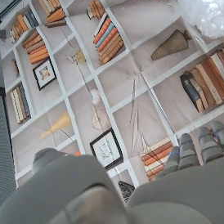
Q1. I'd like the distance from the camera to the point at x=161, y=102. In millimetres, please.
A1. about 539mm

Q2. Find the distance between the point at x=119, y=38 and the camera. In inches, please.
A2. about 26.9in

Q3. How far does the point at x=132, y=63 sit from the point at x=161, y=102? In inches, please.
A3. about 6.7in

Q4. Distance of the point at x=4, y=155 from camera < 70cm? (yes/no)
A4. no

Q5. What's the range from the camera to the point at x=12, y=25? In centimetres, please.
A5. about 104.3cm

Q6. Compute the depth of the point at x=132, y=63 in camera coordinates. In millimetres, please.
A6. about 627mm

